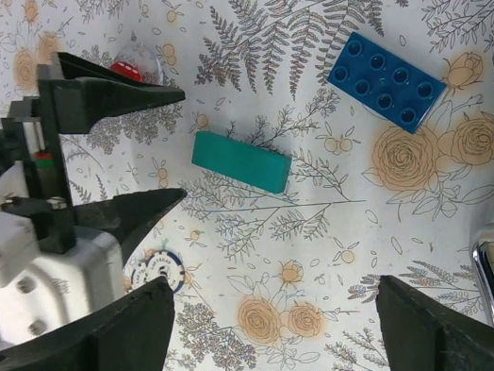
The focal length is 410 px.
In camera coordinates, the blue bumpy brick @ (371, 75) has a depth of 24 cm.
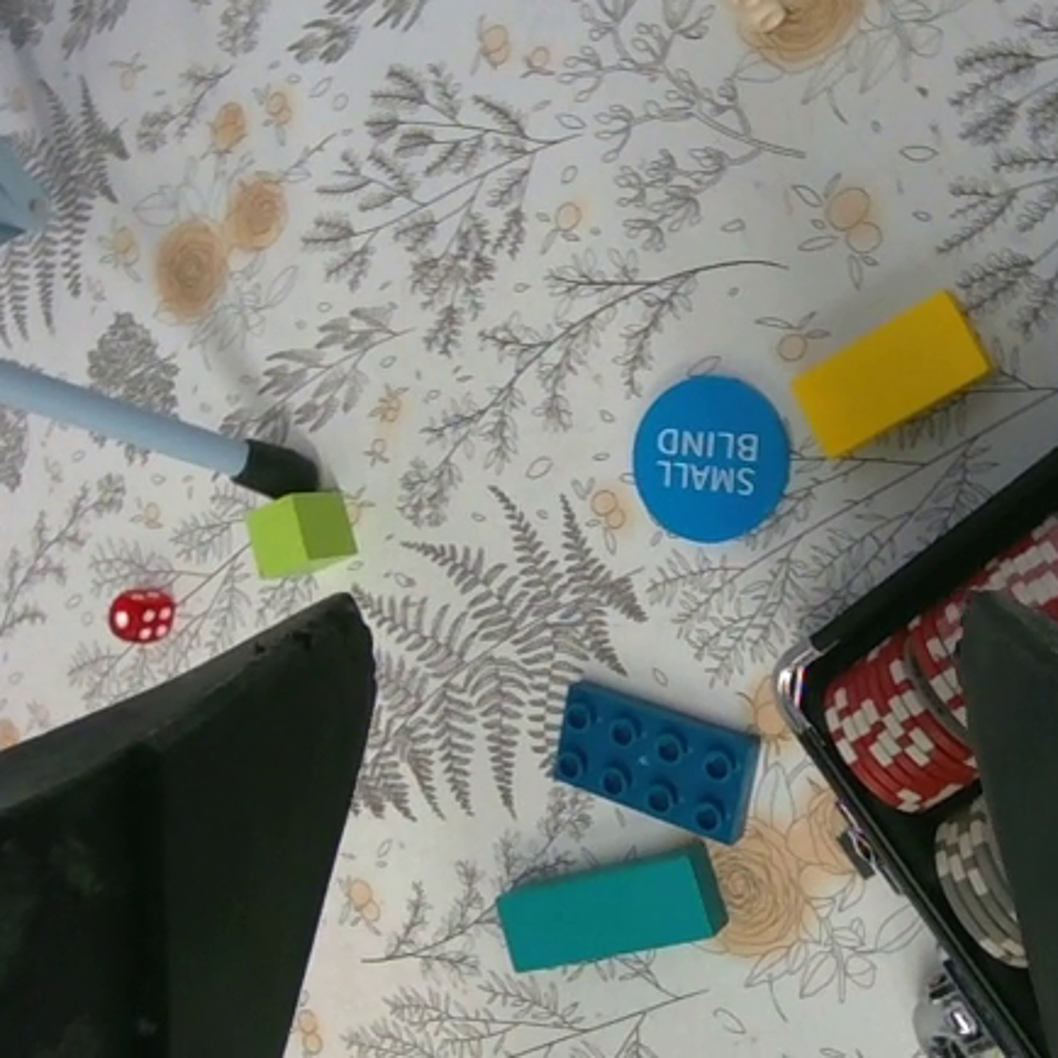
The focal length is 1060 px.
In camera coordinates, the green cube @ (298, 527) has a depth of 36 cm.
